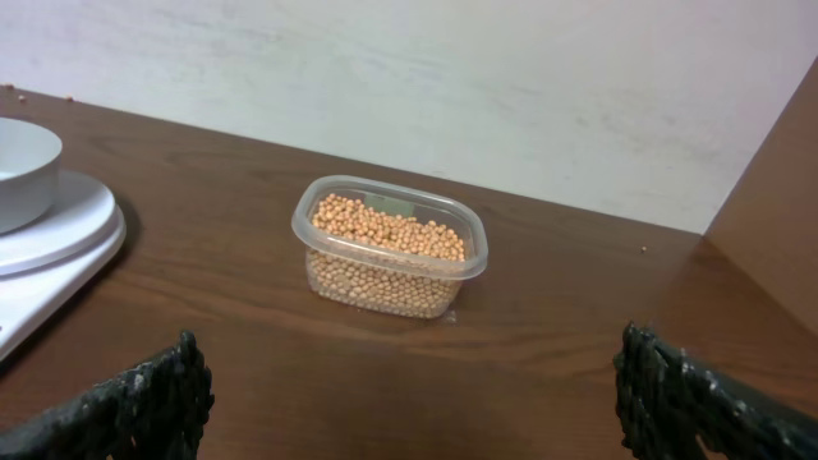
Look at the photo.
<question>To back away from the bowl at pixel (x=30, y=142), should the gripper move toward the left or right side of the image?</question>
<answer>right</answer>
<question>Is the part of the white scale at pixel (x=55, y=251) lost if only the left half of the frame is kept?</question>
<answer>no</answer>
